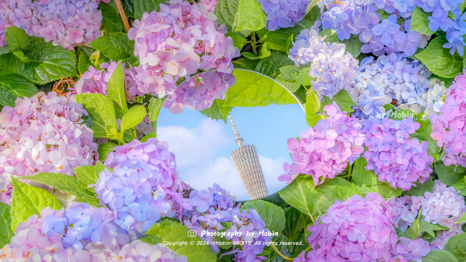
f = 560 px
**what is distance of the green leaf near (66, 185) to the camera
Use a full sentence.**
The range from the camera to the green leaf near (66, 185) is 33.6 inches.

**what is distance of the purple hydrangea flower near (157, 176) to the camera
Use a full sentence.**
The range from the camera to the purple hydrangea flower near (157, 176) is 32.6 inches.

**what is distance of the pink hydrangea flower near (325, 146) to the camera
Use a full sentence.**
The range from the camera to the pink hydrangea flower near (325, 146) is 36.9 inches.

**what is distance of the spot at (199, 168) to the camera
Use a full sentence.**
The range from the camera to the spot at (199, 168) is 39.9 inches.

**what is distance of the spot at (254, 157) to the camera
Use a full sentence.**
The range from the camera to the spot at (254, 157) is 40.4 inches.

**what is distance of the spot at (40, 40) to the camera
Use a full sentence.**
The range from the camera to the spot at (40, 40) is 43.7 inches.

